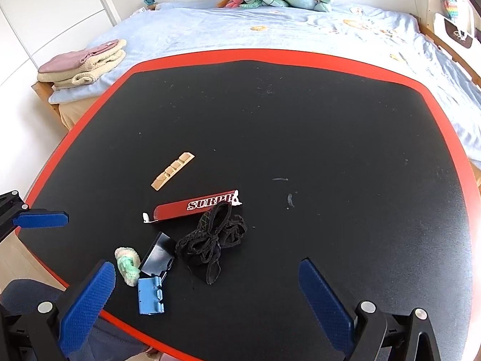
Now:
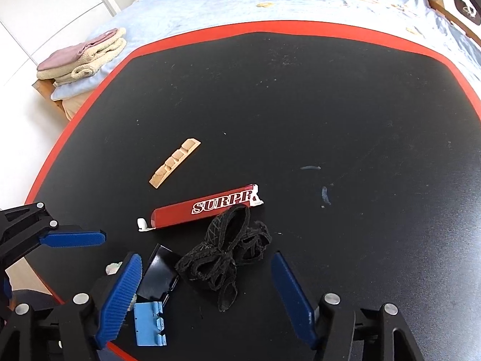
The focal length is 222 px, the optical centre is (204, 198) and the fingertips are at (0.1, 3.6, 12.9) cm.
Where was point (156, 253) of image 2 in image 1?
[158, 239]
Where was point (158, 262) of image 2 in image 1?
[158, 247]
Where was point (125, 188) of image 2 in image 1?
[129, 189]
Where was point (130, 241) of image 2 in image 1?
[134, 231]
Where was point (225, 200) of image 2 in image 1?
[213, 200]
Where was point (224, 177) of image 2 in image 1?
[213, 183]
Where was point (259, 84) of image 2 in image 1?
[245, 110]
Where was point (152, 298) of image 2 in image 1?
[153, 275]
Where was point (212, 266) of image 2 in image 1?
[203, 244]
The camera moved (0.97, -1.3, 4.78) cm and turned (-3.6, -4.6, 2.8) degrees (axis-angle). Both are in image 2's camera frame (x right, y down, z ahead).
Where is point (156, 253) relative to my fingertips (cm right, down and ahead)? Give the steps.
Match in image 1: (158, 239)
Lens distortion: small
Without the rotation = (158, 239) rotated by (3.6, 4.6, -2.8) degrees = (178, 226)
Parallax in y = 226 - 253 = -27 px
Pixels from centre = 226 - 198 = 28 px
Depth = (focal length × move down - pixels from centre × move ahead) / parallax = (222 × (-1.3) - 28 × 4.78) / (-27) = (-288.6 - 133.84) / (-27) = -422.44 / (-27) = 15.6 cm
Right of the camera ≈ -3.5 cm
Down from the camera ≈ 4.0 cm
From the fingertips = (right, down, depth) - fingertips = (-3.5, 4.0, 15.6) - (0.1, 3.6, 12.9) = (-3.6, 0.4, 2.7) cm
Would closing now pinch that exact spot? no
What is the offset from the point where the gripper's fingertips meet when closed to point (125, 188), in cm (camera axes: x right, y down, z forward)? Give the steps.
Match in image 1: (129, 189)
Lens distortion: small
Without the rotation = (129, 189) rotated by (3.6, 4.6, -2.8) degrees = (147, 179)
Parallax in x = 147 - 125 = 22 px
Pixels from centre = 147 - 204 = -57 px
Depth = (focal length × move right - pixels from centre × move ahead) / parallax = (222 × 0.97 - (-57) × 4.78) / 22 = (215.34 - (-272.46)) / 22 = 487.8 / 22 = 22.2 cm
Right of the camera ≈ -8.3 cm
Down from the camera ≈ -1.1 cm
From the fingertips = (right, down, depth) - fingertips = (-8.3, -1.1, 22.2) - (0.1, 3.6, 12.9) = (-8.4, -4.7, 9.3) cm
Would closing now pinch that exact spot? no
